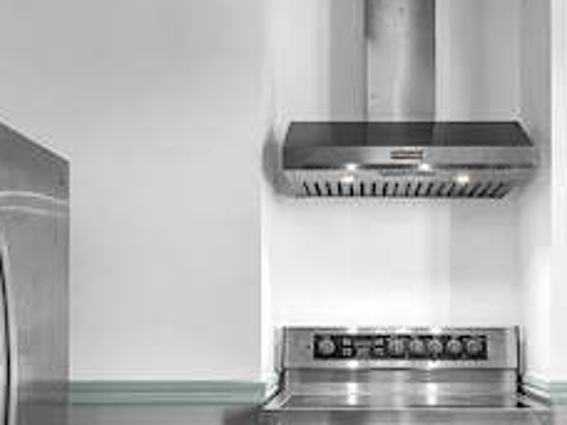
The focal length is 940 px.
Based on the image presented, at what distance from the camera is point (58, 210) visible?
10.0ft

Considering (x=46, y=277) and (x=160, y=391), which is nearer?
(x=46, y=277)

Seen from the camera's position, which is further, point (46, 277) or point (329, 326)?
point (329, 326)

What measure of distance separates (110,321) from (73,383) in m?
0.26

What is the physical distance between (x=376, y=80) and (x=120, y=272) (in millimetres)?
1296

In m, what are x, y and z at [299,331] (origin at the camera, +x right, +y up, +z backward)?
(0.07, -0.50, -3.91)

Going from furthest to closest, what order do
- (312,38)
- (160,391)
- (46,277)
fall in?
(312,38), (160,391), (46,277)

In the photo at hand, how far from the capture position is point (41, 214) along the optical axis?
9.45 ft

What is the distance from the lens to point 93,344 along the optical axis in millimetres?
3511

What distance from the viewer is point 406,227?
4039 mm

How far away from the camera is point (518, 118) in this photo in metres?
4.00

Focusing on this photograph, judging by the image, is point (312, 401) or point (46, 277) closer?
point (46, 277)

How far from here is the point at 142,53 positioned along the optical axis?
3.64 metres

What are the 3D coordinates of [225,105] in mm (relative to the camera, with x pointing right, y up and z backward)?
(-209, 384, -3586)

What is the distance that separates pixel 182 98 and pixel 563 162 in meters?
1.42

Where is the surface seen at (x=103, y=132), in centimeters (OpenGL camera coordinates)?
(-66, 28, -360)

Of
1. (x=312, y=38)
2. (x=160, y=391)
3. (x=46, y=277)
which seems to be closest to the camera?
(x=46, y=277)

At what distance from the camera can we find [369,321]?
3988 mm

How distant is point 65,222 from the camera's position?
10.4 ft

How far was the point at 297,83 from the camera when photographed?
163 inches

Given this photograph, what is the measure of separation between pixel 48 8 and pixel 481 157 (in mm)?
1700

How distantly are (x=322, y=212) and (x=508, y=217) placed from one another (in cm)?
80

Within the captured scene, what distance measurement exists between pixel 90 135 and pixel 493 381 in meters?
1.87
